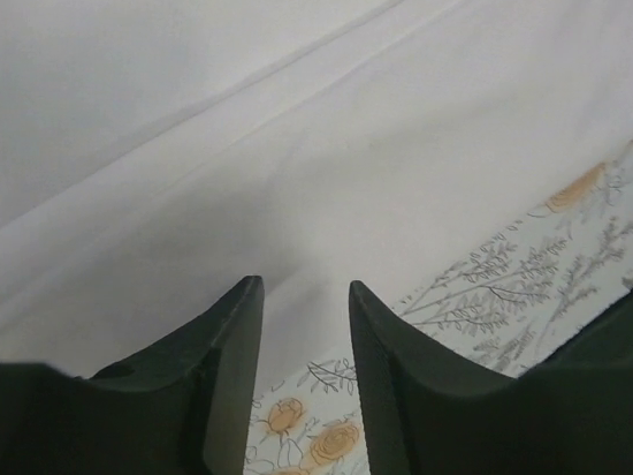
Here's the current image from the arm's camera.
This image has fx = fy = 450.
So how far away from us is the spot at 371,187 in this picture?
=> 17.0 cm, roughly.
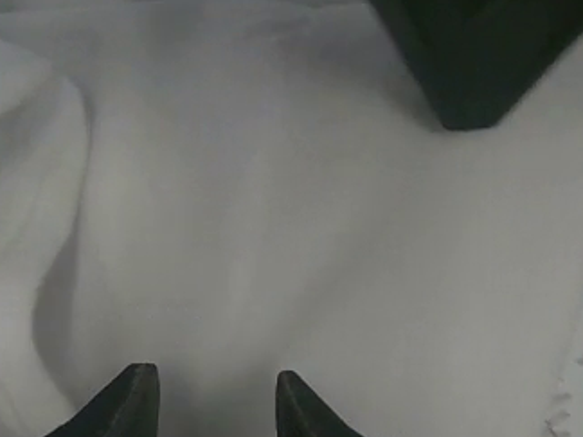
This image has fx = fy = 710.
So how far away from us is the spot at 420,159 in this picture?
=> 16.9 cm, roughly.
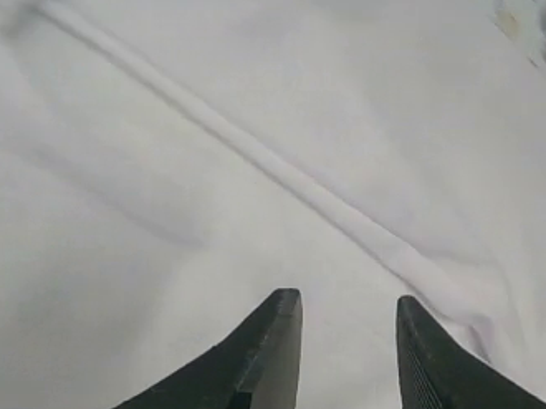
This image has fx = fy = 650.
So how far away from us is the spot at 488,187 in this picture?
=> 27.3 cm, roughly.
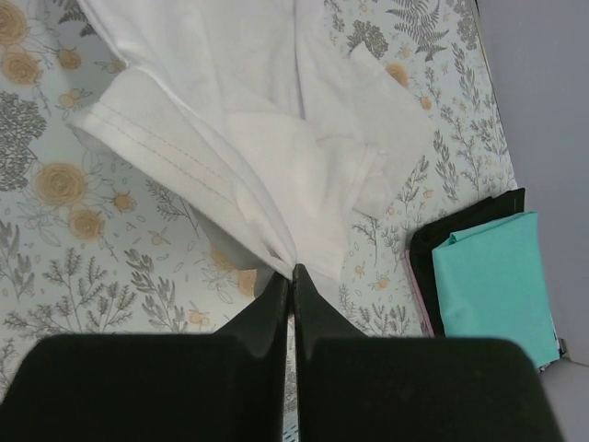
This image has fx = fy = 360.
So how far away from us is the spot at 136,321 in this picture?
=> 35.3 cm, roughly.
